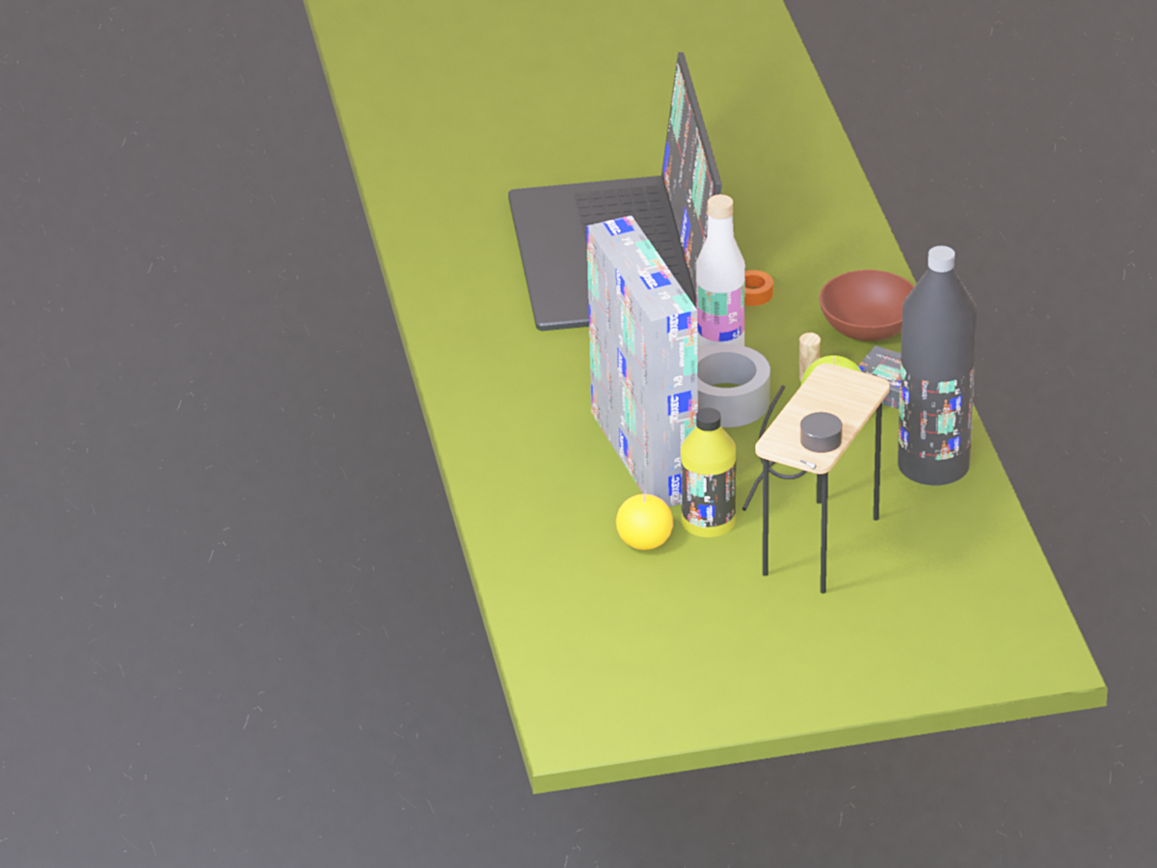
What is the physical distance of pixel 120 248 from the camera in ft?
22.206

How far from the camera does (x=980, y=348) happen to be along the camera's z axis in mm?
6492

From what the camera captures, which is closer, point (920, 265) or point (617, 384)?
point (617, 384)

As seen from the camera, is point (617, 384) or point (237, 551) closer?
point (617, 384)

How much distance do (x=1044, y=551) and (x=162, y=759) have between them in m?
1.345

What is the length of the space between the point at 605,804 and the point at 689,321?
1085 mm

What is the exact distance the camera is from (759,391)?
199.23 inches

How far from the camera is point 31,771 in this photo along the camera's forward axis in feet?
18.851

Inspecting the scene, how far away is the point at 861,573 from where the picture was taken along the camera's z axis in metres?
4.840

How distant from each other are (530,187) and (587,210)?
96 millimetres

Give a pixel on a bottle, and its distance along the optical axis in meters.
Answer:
(720, 281), 5.092 meters

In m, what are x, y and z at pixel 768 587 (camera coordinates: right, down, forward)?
(0.224, 0.181, 4.823)

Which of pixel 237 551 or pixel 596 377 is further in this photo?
pixel 237 551

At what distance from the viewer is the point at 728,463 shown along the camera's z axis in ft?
15.898

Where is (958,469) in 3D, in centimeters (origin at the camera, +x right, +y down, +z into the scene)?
(46.0, 4.3, 496.8)

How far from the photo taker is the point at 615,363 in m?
4.951

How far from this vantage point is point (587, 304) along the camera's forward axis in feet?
17.281

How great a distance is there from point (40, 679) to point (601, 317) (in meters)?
1.327
